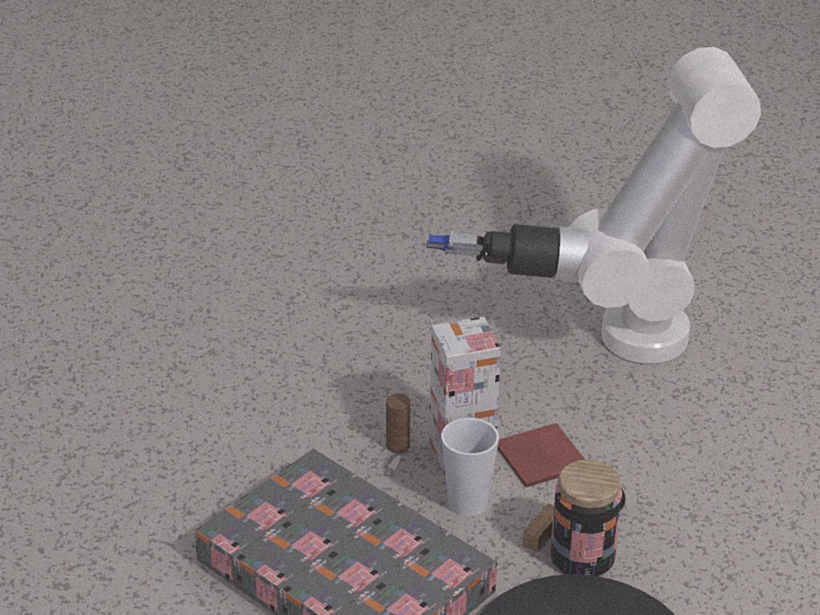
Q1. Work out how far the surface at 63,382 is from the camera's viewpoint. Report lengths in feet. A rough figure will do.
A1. 8 ft.

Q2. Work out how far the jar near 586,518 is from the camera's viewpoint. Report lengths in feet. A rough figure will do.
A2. 7 ft.

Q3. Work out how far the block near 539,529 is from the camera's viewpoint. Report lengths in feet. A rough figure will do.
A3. 7 ft.

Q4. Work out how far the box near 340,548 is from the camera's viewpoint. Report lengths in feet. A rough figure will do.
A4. 7 ft.

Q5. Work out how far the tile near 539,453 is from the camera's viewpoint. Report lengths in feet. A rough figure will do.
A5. 8 ft.

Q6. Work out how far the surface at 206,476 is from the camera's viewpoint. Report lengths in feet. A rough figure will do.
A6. 8 ft.

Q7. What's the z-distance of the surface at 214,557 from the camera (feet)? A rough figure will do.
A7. 7 ft.

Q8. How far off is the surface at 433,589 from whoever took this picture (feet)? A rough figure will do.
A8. 7 ft.

